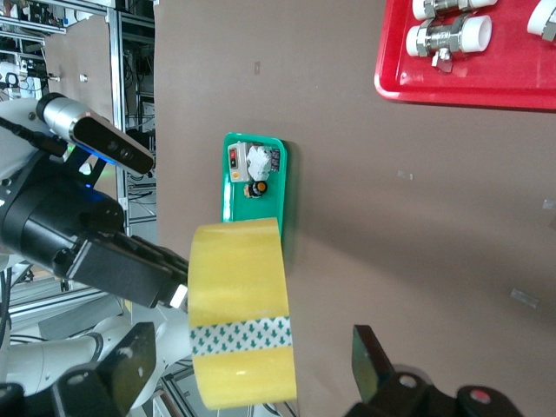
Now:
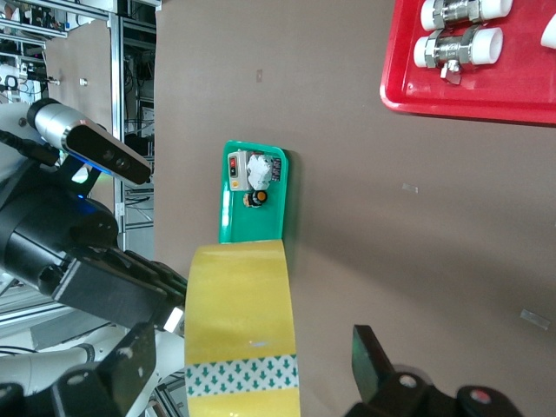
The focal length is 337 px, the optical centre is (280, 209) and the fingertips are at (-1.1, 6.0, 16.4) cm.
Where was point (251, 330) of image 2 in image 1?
[248, 296]
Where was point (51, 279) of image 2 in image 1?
[64, 262]
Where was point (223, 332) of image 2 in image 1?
[221, 298]
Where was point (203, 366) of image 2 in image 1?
[206, 328]
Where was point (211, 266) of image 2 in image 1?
[211, 241]
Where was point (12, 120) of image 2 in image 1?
[22, 114]
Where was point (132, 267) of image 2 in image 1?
[139, 249]
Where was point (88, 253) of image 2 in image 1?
[97, 236]
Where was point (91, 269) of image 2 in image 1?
[101, 249]
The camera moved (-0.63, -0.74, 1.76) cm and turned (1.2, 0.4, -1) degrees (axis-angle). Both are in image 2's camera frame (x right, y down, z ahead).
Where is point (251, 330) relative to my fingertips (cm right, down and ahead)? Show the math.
Match in image 1: (248, 296)
Lens distortion: small
Without the rotation = (248, 296) rotated by (-1.2, -0.4, 1) degrees = (244, 303)
Parallax in y = 303 − 330 = -27 px
Pixels from centre = 303 − 209 = 94 px
Depth = (focal length × move down − pixels from centre × move ahead) ÷ parallax = (337 × (-0.74) − 94 × 1.76) ÷ (-27) = (-249.38 − 165.44) ÷ (-27) = -414.82 ÷ (-27) = 15.4 cm
Right of the camera = (x − centre x) × depth ÷ focal length = (251 − 280) × 15.4 ÷ 337 = -1.3 cm
Down from the camera = (y − centre y) × depth ÷ focal length = (330 − 209) × 15.4 ÷ 337 = 5.5 cm
Offset = (right, down, depth) − fingertips = (-1.3, 5.5, 15.4) − (-1.1, 6.0, 16.4) = (-0.2, -0.5, -1.0) cm
Between the fingers? yes
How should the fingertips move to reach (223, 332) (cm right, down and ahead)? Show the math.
Match in image 1: (221, 298)
Lens distortion: small
Without the rotation = (221, 298) rotated by (-1.2, -0.4, 1) degrees = (217, 305)
Parallax in y = 305 − 332 = -27 px
Pixels from centre = 305 − 209 = 96 px
Depth = (focal length × move down − pixels from centre × move ahead) ÷ parallax = (337 × (-0.74) − 96 × 1.76) ÷ (-27) = (-249.38 − 168.96) ÷ (-27) = -418.34 ÷ (-27) = 15.5 cm
Right of the camera = (x − centre x) × depth ÷ focal length = (223 − 280) × 15.5 ÷ 337 = -2.6 cm
Down from the camera = (y − centre y) × depth ÷ focal length = (332 − 209) × 15.5 ÷ 337 = 5.7 cm
Offset = (right, down, depth) − fingertips = (-2.6, 5.7, 15.5) − (-1.1, 6.0, 16.4) = (-1.5, -0.3, -0.9) cm
Between the fingers? yes
